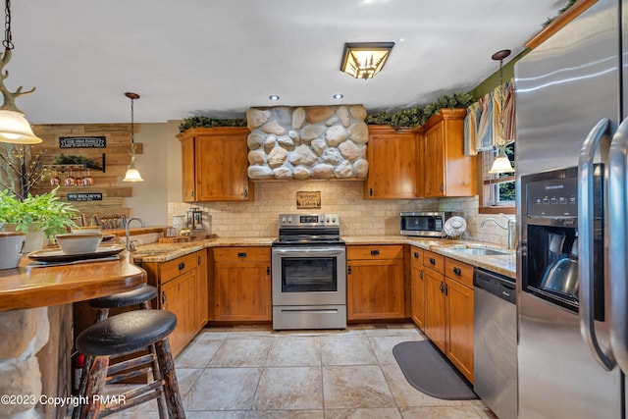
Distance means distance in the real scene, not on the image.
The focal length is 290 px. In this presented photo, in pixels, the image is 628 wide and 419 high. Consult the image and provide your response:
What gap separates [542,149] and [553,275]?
449mm

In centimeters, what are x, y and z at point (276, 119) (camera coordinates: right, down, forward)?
(-44, -106, 336)

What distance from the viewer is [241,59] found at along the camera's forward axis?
7.70 ft

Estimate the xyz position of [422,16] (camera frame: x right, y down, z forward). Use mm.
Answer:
(703, -1253, 1851)

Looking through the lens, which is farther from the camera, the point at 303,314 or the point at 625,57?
the point at 303,314

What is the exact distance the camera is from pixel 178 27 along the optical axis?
1.94 m

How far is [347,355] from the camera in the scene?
2463 mm

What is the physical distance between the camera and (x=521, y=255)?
1132 millimetres

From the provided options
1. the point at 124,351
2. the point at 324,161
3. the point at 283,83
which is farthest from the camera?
the point at 324,161

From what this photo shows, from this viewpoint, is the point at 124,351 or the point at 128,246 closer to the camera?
the point at 124,351

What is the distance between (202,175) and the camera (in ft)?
11.4

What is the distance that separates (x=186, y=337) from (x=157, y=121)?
2.81 m

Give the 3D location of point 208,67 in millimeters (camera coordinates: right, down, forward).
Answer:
(-907, -1224, 2455)

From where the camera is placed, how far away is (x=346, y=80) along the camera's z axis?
2727 millimetres

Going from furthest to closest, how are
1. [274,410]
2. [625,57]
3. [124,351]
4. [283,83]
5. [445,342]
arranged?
[283,83]
[445,342]
[274,410]
[124,351]
[625,57]

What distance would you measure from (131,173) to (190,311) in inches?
65.9

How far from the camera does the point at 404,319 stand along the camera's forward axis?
314 cm

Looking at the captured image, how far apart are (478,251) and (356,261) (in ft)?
3.79

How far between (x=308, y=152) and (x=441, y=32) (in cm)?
177

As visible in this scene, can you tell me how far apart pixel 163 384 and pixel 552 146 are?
184cm

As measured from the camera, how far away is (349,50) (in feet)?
7.02

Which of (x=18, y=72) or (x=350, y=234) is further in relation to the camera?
(x=350, y=234)

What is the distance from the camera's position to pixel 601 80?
82cm
